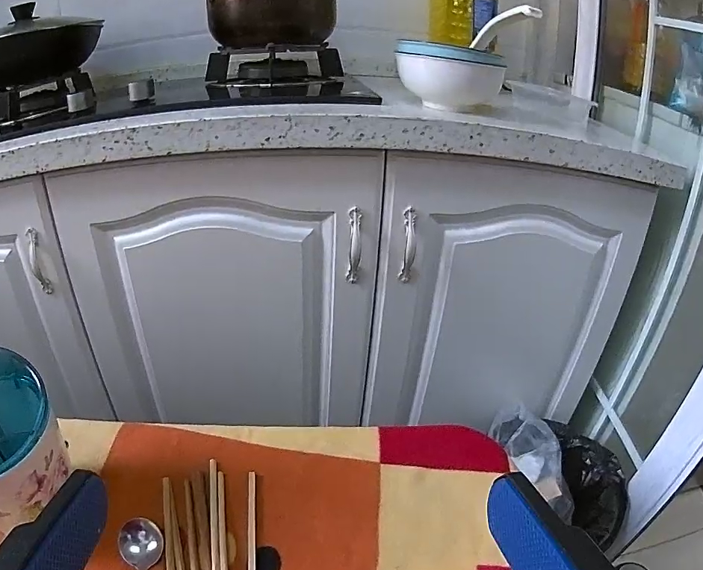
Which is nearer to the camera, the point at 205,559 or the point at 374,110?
the point at 205,559

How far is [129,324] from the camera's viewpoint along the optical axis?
2.068ft

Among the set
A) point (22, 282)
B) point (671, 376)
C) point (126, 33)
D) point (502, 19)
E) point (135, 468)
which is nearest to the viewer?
point (135, 468)

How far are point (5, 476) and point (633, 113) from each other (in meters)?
1.026

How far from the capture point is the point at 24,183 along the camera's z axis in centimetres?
48.7

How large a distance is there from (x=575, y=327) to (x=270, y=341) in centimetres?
50.7

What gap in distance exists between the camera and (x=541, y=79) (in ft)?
3.280

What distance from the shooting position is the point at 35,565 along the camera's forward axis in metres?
0.059

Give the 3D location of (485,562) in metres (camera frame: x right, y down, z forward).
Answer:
(0.117, 0.219, 0.314)

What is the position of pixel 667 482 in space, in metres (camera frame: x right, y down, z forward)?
(0.530, 0.291, 0.570)

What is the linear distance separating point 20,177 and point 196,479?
0.455m

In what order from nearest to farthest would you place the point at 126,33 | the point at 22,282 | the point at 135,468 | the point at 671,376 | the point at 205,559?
the point at 205,559 → the point at 135,468 → the point at 22,282 → the point at 671,376 → the point at 126,33

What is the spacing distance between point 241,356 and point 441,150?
1.360 feet

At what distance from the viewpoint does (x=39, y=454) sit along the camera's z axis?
10.04 inches

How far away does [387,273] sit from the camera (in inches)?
24.78

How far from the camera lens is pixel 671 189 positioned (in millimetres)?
614

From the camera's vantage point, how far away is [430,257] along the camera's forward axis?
2.049 feet

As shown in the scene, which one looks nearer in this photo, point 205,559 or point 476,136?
point 205,559

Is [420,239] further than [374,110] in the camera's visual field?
Yes

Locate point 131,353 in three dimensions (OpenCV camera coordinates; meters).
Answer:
(-0.343, 0.102, 0.657)

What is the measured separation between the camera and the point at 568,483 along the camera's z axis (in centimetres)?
74.0

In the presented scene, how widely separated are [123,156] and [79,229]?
140 mm

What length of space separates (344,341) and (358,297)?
0.258 feet
